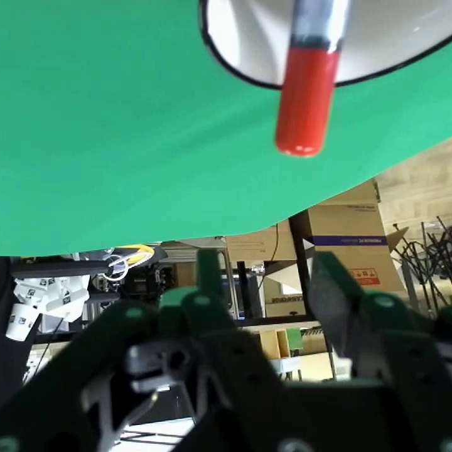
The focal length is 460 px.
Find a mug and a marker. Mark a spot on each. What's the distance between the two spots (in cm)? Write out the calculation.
Mug: pixel (398, 37), depth ≈ 15.4 cm
Marker: pixel (307, 103), depth ≈ 14.8 cm
Offset in the image plane ≈ 4.0 cm
Depth offset = 15.4 - 14.8 = 0.6 cm
Straight-line distance = √(offset in the image plane² + depth offset²) = √(4.0² + 0.6²) = 4.0 cm
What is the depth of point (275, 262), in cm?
280.8
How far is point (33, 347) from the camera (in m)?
1.71
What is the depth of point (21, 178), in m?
0.40
